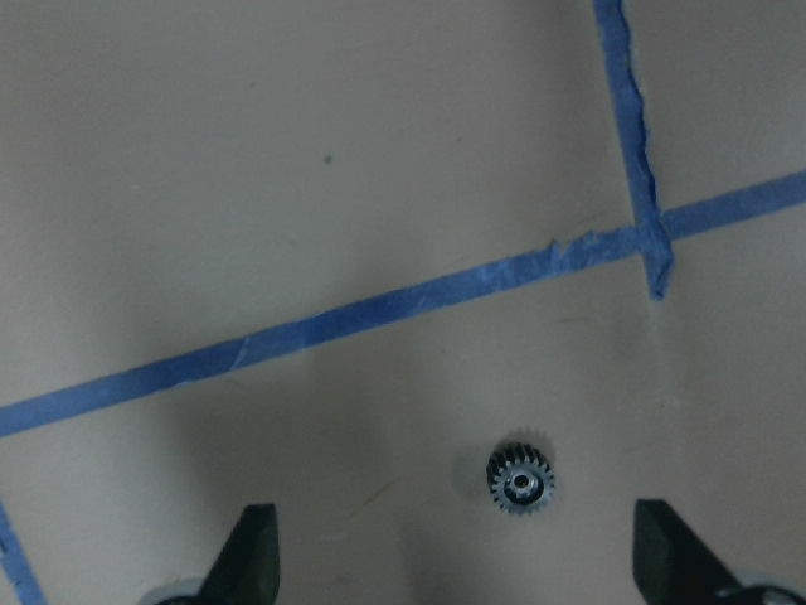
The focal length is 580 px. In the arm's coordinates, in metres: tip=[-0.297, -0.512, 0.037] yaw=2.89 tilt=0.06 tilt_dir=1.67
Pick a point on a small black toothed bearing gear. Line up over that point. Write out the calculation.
Small black toothed bearing gear: pixel (519, 472)
Going straight down, the gripper lands at: (440, 451)
Gap right in the image ≈ 0.025 m
Gap up in the image ≈ -0.005 m
Image right, in the arm's axes = (cos(yaw), sin(yaw)) = (cos(2.89), sin(2.89)) = (-0.969, 0.249)
Image up, in the arm's axes = (-sin(yaw), cos(yaw)) = (-0.249, -0.969)
Move = gap right × image right + gap up × image up = 0.025 × (-0.969, 0.249) + (-0.005) × (-0.249, -0.969) = (-0.023, 0.011) m
New position = tip + move = (-0.297, -0.512) + (-0.023, 0.011) = (-0.320, -0.501) m
Length of the move = √((-0.023)² + 0.011²) = 0.025 m
Lined up to begin with (within 0.02 m)? 0.025 ≥ 0.02, so no
